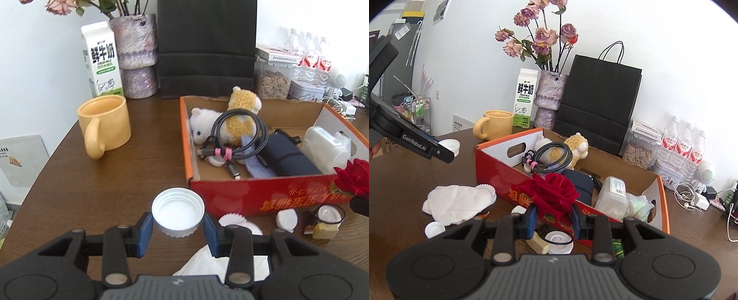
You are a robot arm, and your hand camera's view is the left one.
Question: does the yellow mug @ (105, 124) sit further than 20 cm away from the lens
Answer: yes

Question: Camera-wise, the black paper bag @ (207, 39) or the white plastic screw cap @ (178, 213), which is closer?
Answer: The white plastic screw cap is nearer the lens.

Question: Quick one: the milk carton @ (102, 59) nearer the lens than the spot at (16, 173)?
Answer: yes

